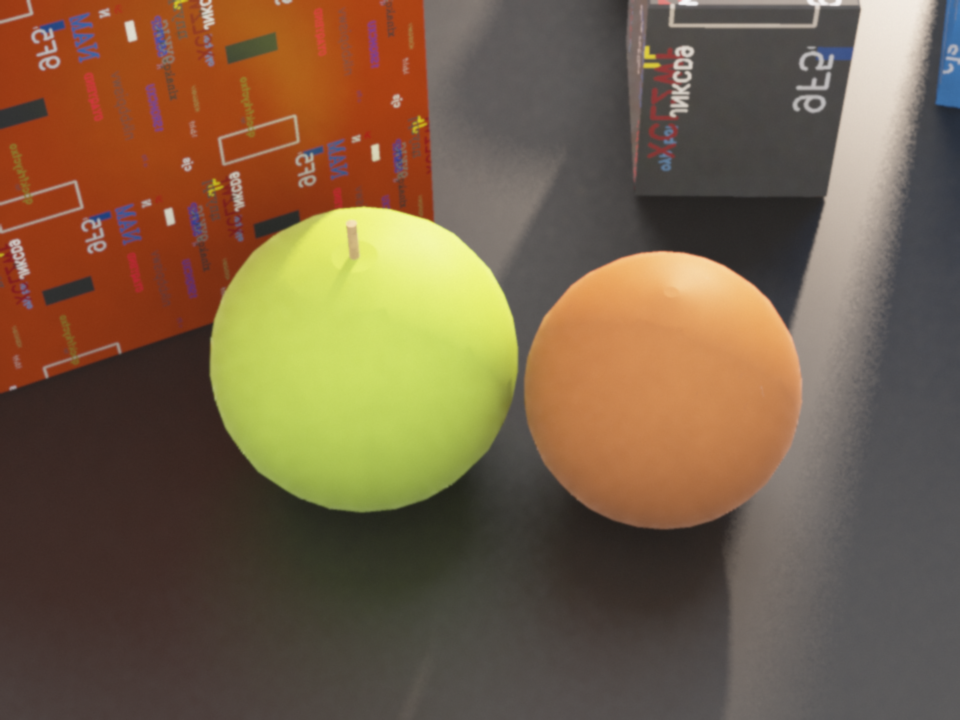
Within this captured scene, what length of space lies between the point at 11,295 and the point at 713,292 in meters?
0.181

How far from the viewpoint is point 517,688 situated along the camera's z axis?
0.375 meters

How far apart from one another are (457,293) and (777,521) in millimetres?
103

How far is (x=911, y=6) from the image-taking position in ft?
1.826

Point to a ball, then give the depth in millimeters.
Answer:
[662,390], 360 millimeters

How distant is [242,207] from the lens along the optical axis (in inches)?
17.05

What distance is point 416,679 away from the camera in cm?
37.7

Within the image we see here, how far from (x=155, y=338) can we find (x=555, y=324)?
130 millimetres

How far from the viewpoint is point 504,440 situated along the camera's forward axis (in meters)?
0.427

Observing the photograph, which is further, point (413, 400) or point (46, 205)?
point (46, 205)

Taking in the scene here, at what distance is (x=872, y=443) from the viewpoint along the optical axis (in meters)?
0.424

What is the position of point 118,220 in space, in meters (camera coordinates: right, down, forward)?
(-0.093, -0.036, 0.418)

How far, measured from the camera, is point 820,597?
391 millimetres

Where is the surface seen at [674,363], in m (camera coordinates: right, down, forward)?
(0.043, 0.001, 0.360)

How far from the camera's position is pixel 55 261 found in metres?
0.418

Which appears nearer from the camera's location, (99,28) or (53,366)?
(99,28)

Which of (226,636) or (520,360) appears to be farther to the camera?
(520,360)
